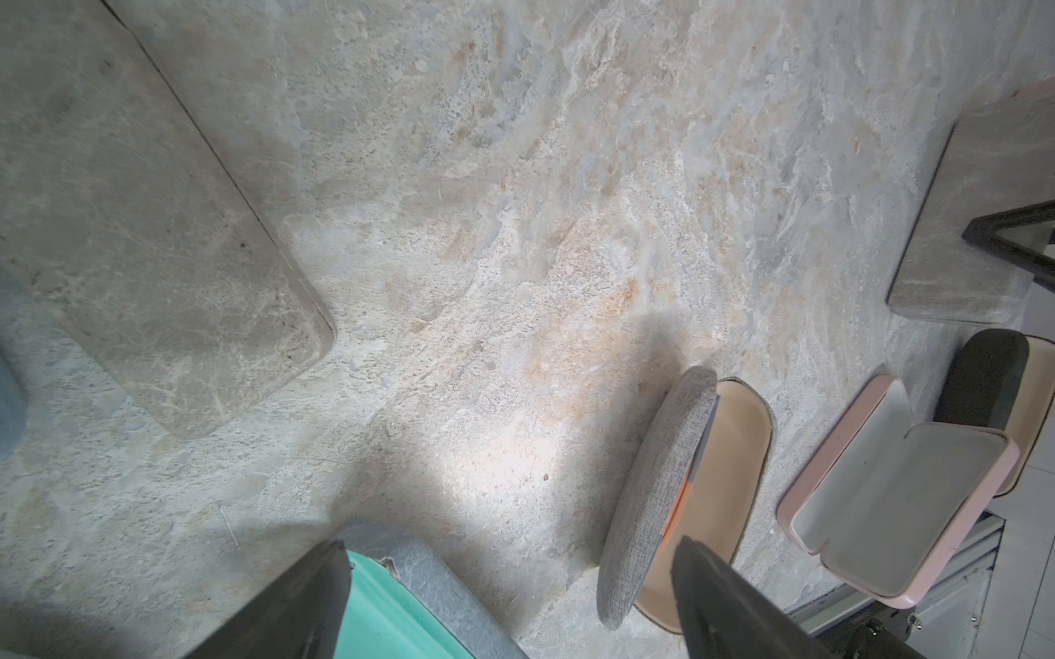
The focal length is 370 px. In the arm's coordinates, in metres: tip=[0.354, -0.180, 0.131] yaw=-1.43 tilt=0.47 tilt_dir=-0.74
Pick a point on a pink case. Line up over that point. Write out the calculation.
Pink case: at (829, 518)
Spot straight below the gripper: (437, 404)
Error right in the image ≈ 0.355 m
Error up in the image ≈ -0.143 m
Image right, in the arm's axes = (cos(yaw), sin(yaw)) = (cos(-1.43), sin(-1.43)) = (0.140, -0.990)
Image up, in the arm's axes = (-sin(yaw), cos(yaw)) = (0.990, 0.140)
Move = error right × image right + error up × image up = 0.355 × (0.140, -0.990) + (-0.143) × (0.990, 0.140) = (-0.092, -0.371) m
New position = tip + move = (0.354, -0.180) + (-0.092, -0.371) = (0.262, -0.551) m
Length of the move = √((-0.092)² + (-0.371)²) = 0.382 m
Lined up before moving (within 0.02 m)? 0.382 ≥ 0.02, so no
